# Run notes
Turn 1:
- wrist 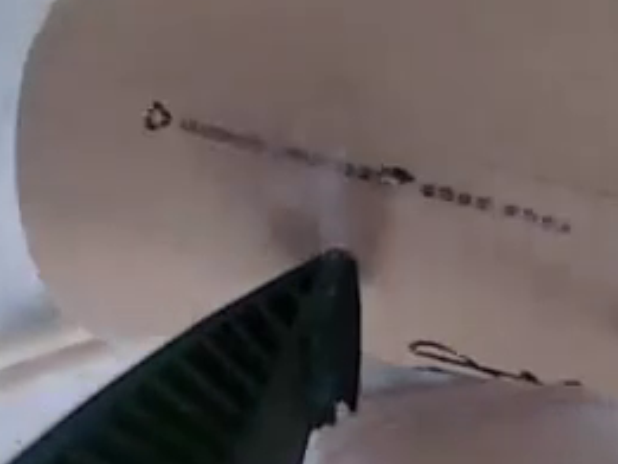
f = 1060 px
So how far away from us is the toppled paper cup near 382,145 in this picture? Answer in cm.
13.0
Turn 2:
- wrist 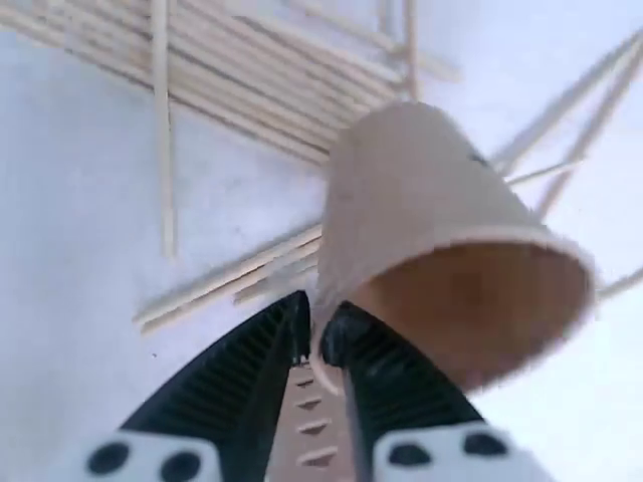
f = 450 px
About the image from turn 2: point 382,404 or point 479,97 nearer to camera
point 382,404
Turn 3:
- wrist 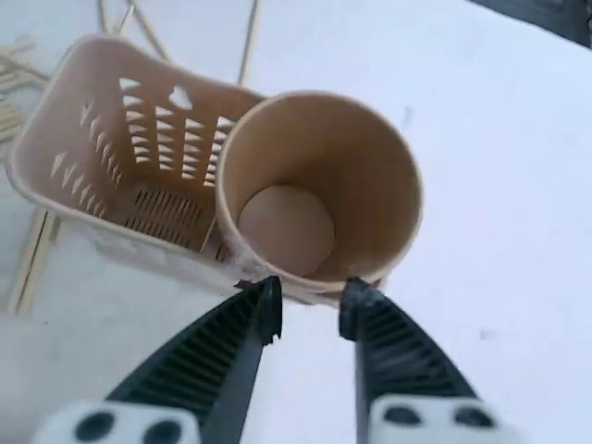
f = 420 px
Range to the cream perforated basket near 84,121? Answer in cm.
18.8
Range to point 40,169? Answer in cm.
16.3
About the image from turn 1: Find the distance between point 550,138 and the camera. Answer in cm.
12.0
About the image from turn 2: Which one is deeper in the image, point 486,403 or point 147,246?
point 486,403
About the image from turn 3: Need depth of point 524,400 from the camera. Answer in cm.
35.6
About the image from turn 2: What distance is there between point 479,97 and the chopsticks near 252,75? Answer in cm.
11.0
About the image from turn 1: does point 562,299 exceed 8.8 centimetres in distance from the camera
yep
